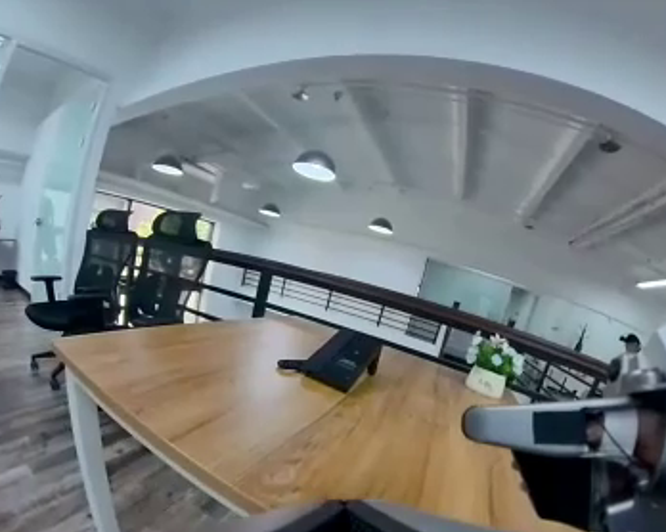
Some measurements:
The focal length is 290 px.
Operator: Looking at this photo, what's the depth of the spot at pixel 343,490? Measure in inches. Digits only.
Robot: 10.5
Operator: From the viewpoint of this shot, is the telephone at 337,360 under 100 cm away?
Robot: Yes
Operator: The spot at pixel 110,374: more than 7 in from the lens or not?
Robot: Yes
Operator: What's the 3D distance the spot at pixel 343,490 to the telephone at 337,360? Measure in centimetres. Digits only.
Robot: 37.3
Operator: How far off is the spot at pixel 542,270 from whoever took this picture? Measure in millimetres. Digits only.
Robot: 4740
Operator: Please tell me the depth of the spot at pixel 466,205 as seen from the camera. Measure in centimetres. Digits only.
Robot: 552.4
